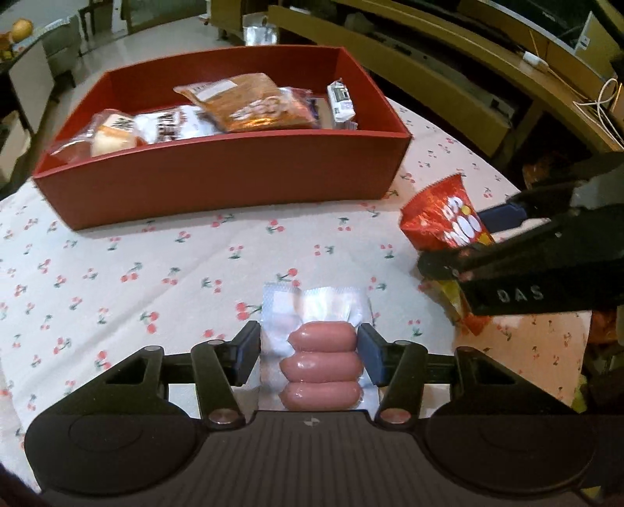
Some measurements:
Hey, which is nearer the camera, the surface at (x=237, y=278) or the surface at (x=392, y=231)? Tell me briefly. Going with the surface at (x=237, y=278).
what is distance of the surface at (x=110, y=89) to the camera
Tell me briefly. Depth: 22.8 cm.
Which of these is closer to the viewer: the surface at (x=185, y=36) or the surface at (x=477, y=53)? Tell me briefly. The surface at (x=477, y=53).
